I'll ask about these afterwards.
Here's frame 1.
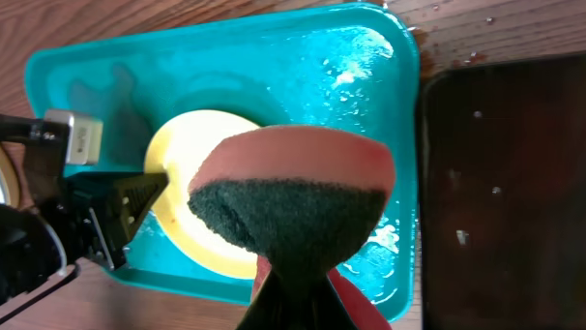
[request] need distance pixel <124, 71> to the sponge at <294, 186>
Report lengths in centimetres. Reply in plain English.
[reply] I'd say 31.8 cm.
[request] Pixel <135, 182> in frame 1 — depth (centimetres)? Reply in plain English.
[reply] 30.1 cm, roughly.
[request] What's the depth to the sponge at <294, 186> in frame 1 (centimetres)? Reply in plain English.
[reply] That's 7.4 cm.
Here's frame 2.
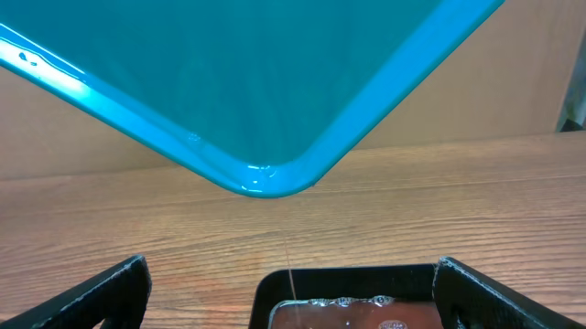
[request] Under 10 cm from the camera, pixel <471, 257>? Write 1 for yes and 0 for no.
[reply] 0
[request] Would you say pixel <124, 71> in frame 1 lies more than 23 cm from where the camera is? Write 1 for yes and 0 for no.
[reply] 1
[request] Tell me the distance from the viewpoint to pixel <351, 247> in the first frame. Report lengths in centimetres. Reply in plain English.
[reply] 8.0 cm or so.
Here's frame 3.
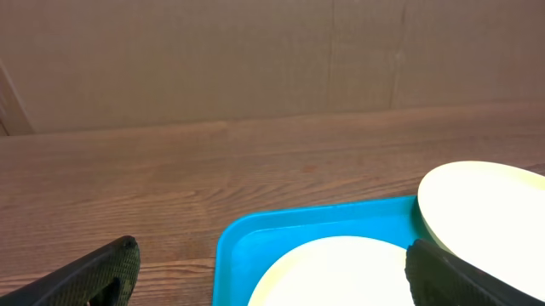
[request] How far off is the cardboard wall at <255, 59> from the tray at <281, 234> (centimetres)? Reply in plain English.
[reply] About 38.8 cm, straight-line.
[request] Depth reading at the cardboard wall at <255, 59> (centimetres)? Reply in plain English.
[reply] About 57.3 cm.
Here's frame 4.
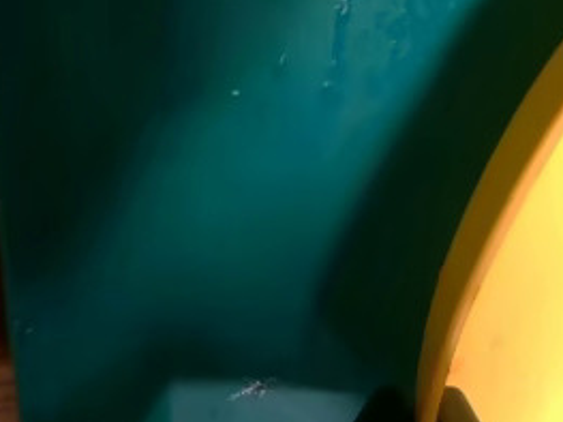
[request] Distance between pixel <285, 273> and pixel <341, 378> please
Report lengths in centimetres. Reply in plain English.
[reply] My estimate is 2.0 cm.
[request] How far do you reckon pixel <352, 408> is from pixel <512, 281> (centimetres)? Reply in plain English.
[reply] I'd say 3.0 cm.
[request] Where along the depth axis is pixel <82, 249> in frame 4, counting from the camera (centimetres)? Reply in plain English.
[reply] 8.4 cm, roughly.
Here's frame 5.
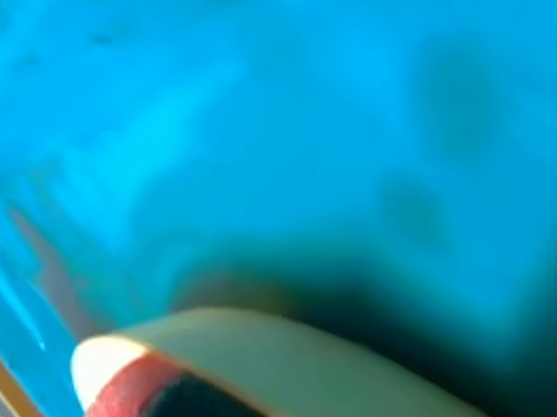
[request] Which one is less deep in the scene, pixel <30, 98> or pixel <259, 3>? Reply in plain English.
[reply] Pixel <259, 3>, it seems.
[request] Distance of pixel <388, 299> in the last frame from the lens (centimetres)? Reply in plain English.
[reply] I'd estimate 8.6 cm.
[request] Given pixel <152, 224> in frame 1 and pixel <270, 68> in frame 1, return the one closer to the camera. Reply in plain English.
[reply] The closer one is pixel <270, 68> in frame 1.
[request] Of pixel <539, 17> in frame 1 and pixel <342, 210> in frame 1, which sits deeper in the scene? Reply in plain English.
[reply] Pixel <539, 17> in frame 1 lies farther out.
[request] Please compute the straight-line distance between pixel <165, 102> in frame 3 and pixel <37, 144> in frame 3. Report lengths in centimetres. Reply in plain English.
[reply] Around 26.5 cm.
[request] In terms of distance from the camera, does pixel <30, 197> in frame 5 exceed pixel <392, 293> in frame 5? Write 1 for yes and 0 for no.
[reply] 1
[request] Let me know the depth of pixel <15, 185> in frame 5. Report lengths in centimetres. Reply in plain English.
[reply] Its depth is about 18.3 cm.
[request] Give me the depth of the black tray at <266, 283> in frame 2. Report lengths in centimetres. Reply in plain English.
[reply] Close to 27.3 cm.
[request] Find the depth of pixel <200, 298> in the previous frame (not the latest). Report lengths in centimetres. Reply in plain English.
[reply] It's 8.9 cm away.
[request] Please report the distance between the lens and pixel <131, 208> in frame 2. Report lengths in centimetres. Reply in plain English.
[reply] Its depth is about 51.6 cm.
